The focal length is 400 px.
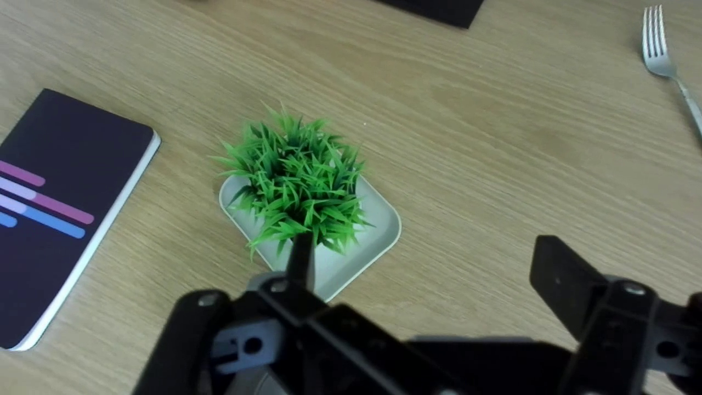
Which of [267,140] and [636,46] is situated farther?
[636,46]

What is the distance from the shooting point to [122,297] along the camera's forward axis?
12.70 inches

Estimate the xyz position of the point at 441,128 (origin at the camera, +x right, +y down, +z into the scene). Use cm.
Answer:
(8.5, -6.6, 37.5)

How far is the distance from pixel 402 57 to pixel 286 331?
350 millimetres

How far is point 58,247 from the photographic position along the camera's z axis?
1.083 feet

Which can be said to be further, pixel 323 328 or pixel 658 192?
pixel 658 192

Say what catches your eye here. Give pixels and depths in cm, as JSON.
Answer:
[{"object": "pale tray", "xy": [378, 235], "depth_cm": 33.6}, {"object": "fork", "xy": [657, 51], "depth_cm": 39.8}]

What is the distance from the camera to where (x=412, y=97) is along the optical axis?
38.5 cm

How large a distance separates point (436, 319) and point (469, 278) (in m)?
0.04

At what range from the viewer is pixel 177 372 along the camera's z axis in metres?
0.08

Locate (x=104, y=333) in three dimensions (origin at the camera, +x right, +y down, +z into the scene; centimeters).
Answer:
(-19.1, 10.4, 31.3)

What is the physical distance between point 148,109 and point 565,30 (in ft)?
1.38

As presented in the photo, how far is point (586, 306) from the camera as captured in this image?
12.5 centimetres

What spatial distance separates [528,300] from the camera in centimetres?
32.4

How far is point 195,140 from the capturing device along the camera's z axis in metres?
0.37

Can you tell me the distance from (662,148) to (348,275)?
31.1 centimetres

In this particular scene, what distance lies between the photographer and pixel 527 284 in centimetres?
32.8

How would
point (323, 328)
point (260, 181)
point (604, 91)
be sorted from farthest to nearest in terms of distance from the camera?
point (604, 91)
point (260, 181)
point (323, 328)
